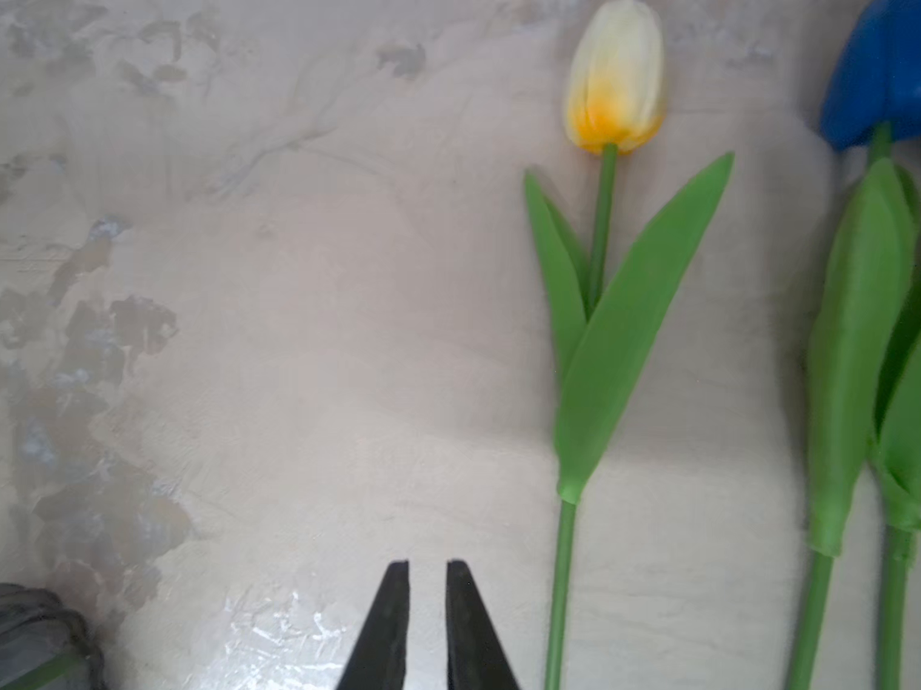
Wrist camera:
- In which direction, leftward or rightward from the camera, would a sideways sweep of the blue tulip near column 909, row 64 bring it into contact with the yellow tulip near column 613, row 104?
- leftward
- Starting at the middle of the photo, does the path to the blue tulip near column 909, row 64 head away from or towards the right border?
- towards
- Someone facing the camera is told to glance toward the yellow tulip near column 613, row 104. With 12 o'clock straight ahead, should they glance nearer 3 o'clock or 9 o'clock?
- 9 o'clock
